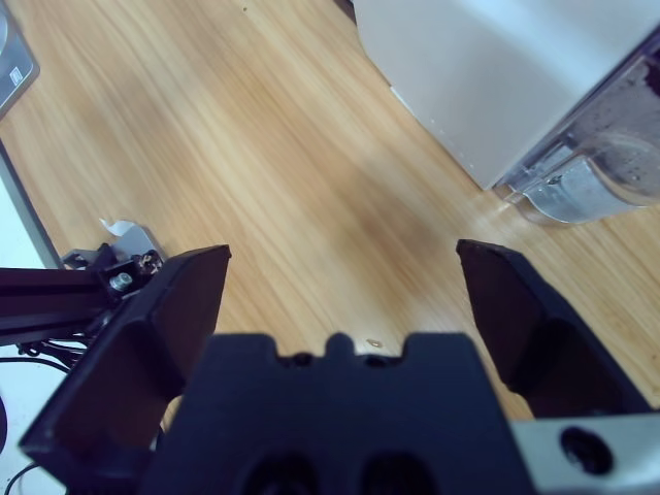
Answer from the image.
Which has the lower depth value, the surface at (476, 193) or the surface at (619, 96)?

surface at (619, 96)

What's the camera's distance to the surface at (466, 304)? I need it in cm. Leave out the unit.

25.8

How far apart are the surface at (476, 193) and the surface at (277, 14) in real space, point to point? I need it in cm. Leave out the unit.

26.4

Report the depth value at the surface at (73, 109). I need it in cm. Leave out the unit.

34.7

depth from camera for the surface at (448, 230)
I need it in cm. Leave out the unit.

26.4

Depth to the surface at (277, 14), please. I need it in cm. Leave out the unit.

30.4

